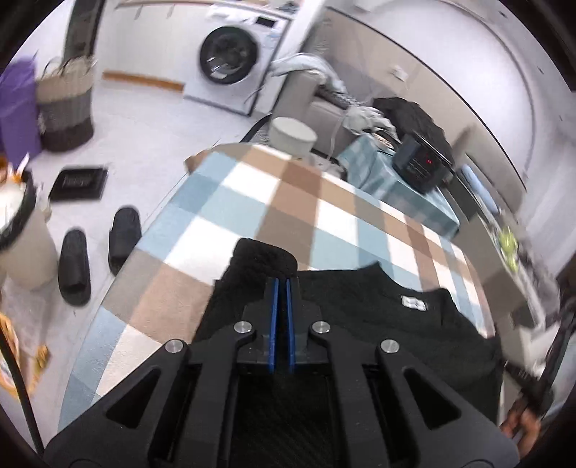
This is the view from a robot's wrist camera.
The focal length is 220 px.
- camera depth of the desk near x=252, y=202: 27cm.
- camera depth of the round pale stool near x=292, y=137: 121cm.
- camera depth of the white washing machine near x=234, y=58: 132cm.
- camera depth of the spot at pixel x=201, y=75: 142cm.
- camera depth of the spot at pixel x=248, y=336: 7cm.
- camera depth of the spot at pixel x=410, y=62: 155cm.
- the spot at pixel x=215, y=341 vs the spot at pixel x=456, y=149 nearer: The spot at pixel x=215, y=341.
